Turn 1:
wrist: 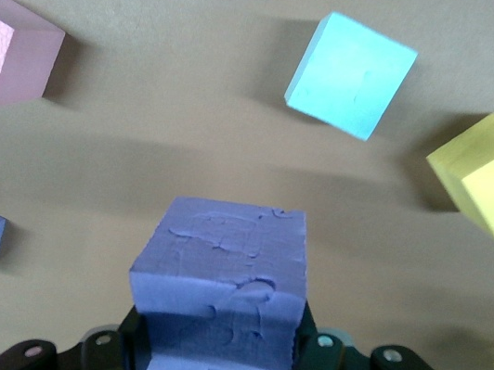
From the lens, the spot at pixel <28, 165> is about 32.2 cm away.
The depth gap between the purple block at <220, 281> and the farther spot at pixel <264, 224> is 3.5 cm.
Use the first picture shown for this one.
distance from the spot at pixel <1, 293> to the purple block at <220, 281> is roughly 36.7 cm
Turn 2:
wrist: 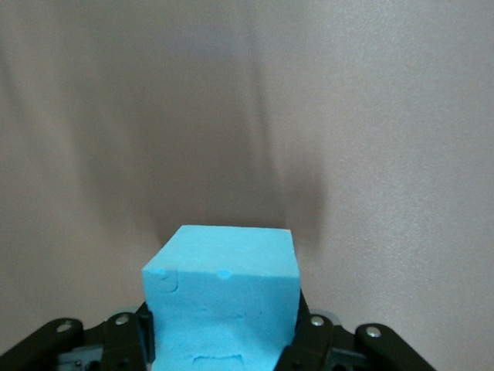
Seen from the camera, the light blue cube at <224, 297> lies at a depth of 11.4 cm.
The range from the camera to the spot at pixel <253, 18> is 15.2 cm.
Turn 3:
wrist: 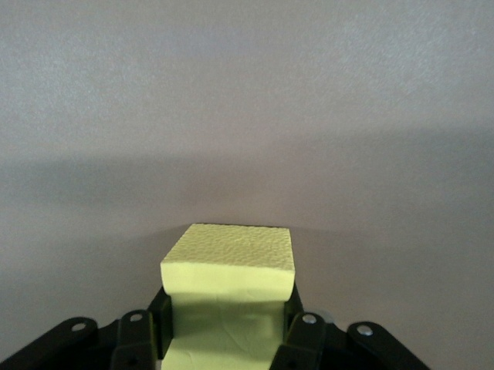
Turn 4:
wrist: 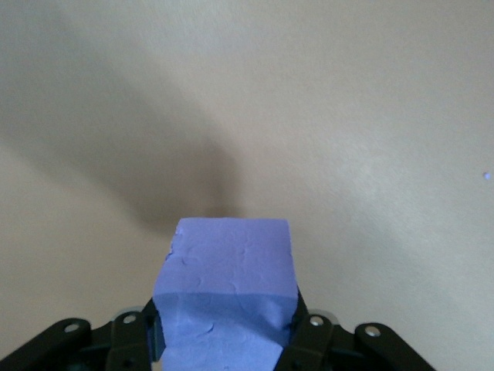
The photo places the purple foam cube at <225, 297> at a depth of 11.6 cm.
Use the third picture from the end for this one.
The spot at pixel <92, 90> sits 17.5 cm from the camera.
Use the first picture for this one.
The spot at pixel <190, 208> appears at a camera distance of 16.2 cm.
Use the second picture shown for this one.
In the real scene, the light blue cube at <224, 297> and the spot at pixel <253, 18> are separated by 13.4 cm, point to point.
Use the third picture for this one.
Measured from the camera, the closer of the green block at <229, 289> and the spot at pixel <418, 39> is the green block at <229, 289>.
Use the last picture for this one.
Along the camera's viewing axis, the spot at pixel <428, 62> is 19.6 cm out.
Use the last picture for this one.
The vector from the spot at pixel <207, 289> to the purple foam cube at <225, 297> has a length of 0.8 cm.
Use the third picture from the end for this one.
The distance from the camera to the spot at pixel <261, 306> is 11.4 cm.
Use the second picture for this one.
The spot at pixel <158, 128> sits 17.2 cm from the camera.
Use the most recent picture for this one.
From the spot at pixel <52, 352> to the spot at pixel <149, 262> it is 15.2 cm.
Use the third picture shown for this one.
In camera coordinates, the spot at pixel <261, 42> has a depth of 16.1 cm.
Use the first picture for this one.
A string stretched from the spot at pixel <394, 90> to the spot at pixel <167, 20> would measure 17.3 cm.
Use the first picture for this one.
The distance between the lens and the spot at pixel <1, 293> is 37.5 cm.
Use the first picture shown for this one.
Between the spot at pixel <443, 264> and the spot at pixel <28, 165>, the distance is 39.1 cm.
